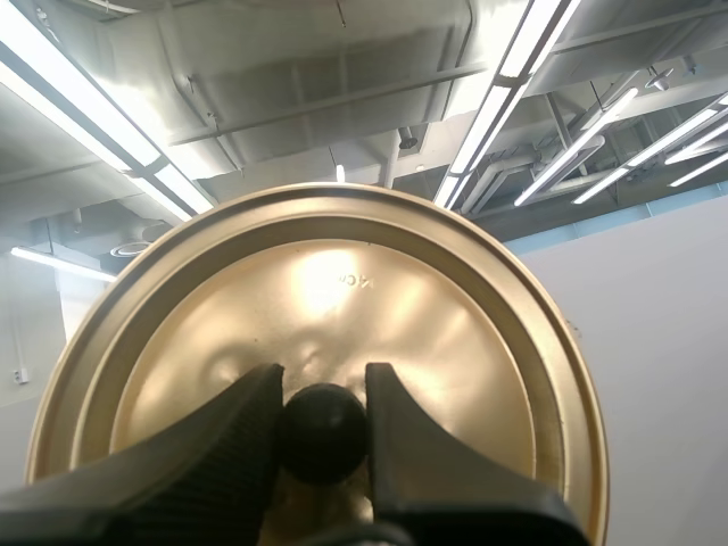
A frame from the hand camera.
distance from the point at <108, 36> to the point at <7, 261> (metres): 3.05
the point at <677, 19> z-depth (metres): 2.47
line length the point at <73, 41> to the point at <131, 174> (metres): 0.61
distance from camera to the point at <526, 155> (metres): 4.96
